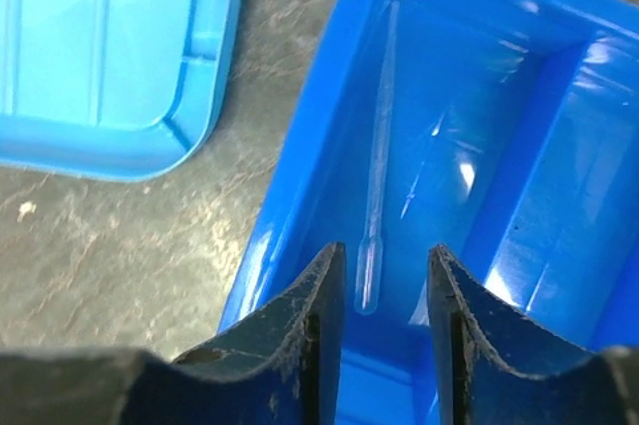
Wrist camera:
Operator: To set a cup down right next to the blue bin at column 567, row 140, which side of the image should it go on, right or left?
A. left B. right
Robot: B.
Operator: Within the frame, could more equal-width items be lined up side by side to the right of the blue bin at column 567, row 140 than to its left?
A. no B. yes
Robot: A.
